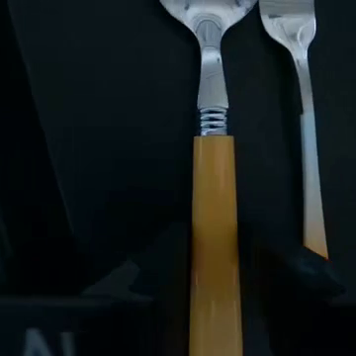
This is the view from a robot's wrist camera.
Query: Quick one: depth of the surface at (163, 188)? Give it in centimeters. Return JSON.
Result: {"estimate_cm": 10}
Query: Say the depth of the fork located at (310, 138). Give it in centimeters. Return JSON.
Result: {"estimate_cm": 10}
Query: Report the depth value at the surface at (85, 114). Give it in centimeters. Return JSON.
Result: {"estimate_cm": 10}
